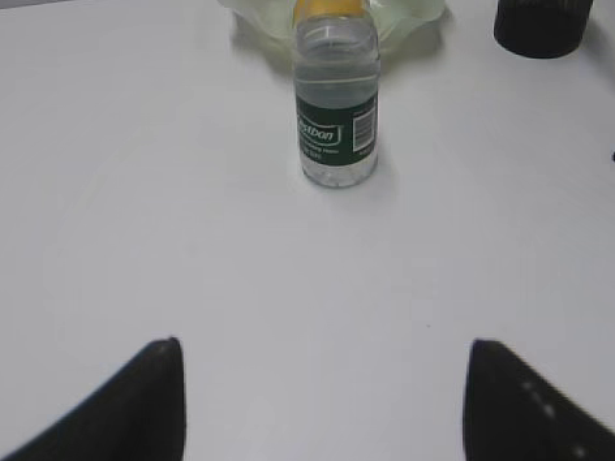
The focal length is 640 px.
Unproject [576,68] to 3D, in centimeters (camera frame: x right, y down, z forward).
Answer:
(23.4, -14.1, 55.9)

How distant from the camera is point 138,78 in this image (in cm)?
57.7

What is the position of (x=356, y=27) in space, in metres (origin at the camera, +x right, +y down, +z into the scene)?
(0.030, -0.125, 0.394)

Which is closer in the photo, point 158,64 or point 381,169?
point 381,169

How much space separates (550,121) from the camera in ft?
1.70

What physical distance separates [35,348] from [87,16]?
382mm

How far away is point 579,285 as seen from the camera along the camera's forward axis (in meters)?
0.41

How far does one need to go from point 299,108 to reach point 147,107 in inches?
6.90

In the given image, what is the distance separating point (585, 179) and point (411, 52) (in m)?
0.20

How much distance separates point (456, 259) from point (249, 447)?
182 mm

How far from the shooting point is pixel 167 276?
0.43 m

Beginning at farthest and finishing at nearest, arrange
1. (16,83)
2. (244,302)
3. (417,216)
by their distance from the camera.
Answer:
(16,83) → (417,216) → (244,302)

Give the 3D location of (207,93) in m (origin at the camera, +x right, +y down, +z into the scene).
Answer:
(-0.087, -0.121, 0.560)

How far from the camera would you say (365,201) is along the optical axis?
0.47 metres

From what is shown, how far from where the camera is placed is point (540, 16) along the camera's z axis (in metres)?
0.55

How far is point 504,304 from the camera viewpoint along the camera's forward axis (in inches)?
16.12

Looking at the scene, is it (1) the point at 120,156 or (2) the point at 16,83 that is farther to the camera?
(2) the point at 16,83

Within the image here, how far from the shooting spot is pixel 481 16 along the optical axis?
617 mm

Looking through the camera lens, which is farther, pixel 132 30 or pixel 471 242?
pixel 132 30

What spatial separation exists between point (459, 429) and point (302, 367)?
9.5 cm

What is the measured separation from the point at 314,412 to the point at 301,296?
80 millimetres

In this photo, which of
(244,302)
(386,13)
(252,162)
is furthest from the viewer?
(386,13)

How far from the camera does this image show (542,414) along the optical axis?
0.295 feet
